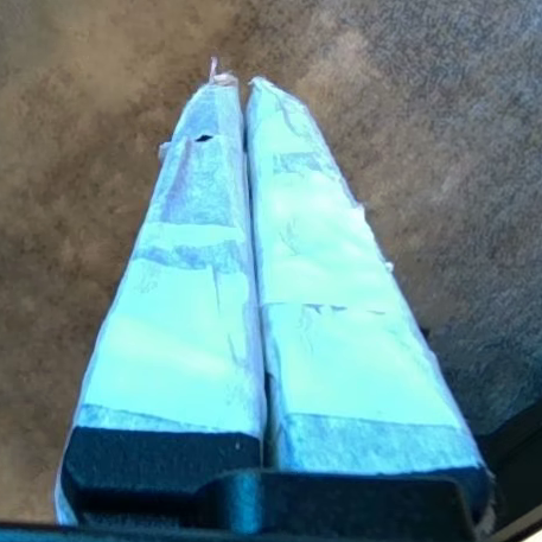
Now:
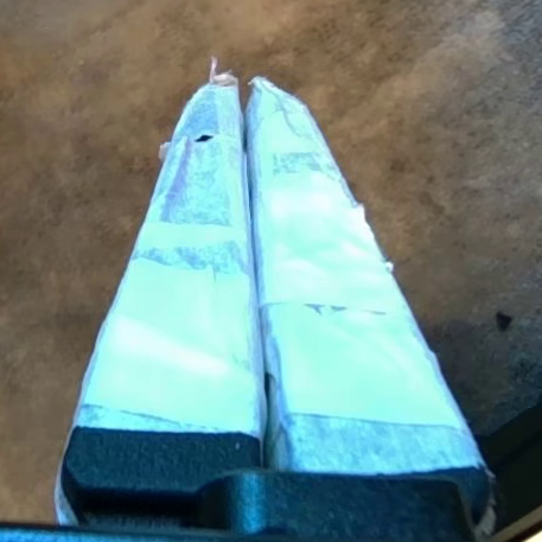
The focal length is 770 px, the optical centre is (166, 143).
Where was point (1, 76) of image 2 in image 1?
out of view
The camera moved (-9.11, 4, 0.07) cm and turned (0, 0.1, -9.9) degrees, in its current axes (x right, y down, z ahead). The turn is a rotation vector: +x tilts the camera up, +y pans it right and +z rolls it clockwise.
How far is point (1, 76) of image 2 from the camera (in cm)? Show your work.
Match in image 1: out of view, so can't triangulate
Depth: about 55.7 cm
